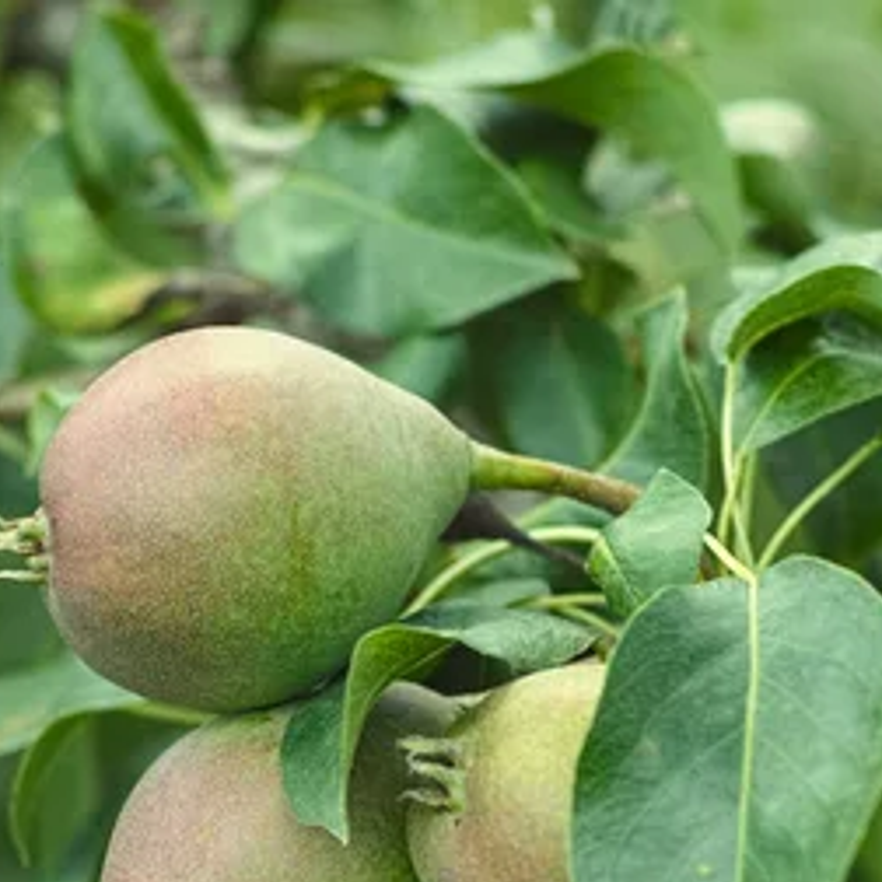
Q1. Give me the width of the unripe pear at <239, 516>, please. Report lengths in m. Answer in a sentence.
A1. A gripper closing on the unripe pear at <239, 516> needs an opening of about 0.056 meters.

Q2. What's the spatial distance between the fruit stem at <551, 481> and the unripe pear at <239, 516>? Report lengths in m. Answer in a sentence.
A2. Taking depth into account, the fruit stem at <551, 481> and the unripe pear at <239, 516> are 0.061 meters apart.

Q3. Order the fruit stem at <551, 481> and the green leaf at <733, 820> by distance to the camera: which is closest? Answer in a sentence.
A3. Out of the fruit stem at <551, 481> and the green leaf at <733, 820>, closest to the camera is the green leaf.

